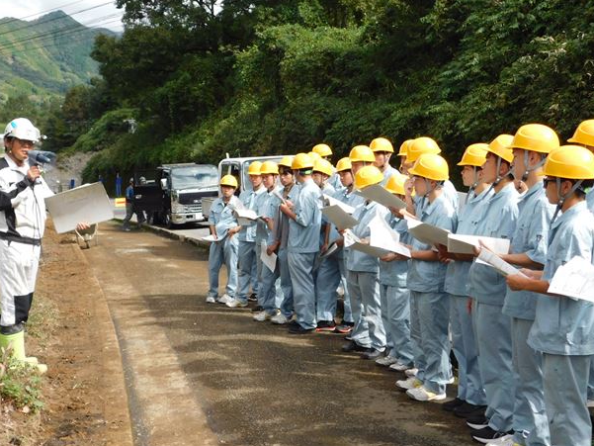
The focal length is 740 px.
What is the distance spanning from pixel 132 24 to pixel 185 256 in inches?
1144

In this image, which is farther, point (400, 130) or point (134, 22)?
point (134, 22)

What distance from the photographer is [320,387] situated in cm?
688

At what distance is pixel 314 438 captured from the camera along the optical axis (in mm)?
5572

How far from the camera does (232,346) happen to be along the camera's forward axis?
28.0ft

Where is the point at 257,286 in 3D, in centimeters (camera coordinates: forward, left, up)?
(1089, 58, -93)

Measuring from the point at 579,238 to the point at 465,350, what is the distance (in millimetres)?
2069

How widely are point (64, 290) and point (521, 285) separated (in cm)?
1040

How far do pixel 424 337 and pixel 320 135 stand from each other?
14.1 metres

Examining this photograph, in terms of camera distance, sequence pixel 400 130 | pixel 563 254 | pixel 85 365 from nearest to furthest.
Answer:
pixel 563 254
pixel 85 365
pixel 400 130

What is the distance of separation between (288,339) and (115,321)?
9.30ft

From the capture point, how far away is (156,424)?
600 centimetres

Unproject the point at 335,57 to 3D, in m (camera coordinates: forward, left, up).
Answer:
(22.20, -1.15, 4.96)

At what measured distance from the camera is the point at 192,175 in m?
25.7

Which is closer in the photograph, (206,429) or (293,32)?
(206,429)

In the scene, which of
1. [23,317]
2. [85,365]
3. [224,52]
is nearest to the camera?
[23,317]

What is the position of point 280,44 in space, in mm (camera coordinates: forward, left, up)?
(26652, 610, 6470)

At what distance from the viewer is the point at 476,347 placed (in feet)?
19.7

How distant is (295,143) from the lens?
72.2 feet

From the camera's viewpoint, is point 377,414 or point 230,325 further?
point 230,325

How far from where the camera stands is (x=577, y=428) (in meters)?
4.32

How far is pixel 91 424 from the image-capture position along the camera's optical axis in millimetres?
5944

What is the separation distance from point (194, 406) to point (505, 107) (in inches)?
343
